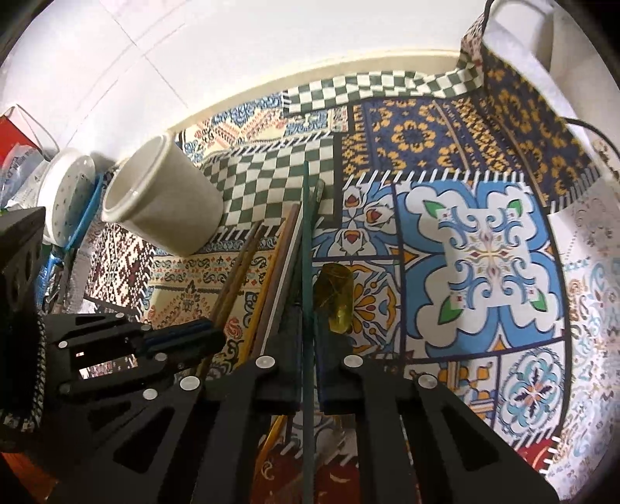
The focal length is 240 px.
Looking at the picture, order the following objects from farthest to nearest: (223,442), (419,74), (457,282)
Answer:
(419,74) > (457,282) > (223,442)

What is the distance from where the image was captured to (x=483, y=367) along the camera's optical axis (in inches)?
4.01

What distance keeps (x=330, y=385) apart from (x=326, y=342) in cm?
2.1

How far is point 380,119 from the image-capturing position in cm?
20.2

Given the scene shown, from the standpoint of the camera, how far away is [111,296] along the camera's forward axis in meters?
0.247

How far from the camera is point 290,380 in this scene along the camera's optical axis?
0.070 m

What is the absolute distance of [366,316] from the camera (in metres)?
0.140

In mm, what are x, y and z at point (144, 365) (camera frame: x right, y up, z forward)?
(-81, -55, 93)

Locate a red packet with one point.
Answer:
[16,136]

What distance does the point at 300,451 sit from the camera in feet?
0.386

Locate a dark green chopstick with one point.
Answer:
[307, 233]

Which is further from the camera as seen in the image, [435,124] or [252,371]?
[435,124]

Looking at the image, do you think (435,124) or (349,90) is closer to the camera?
(435,124)

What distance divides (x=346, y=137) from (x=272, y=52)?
0.519ft

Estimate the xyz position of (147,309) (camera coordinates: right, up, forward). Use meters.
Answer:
(-0.164, -0.056, 0.209)

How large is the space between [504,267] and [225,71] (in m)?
0.363

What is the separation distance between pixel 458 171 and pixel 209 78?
0.318 metres

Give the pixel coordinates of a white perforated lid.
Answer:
(68,194)

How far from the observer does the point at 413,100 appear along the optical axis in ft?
0.658

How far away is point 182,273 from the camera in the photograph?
0.209 m
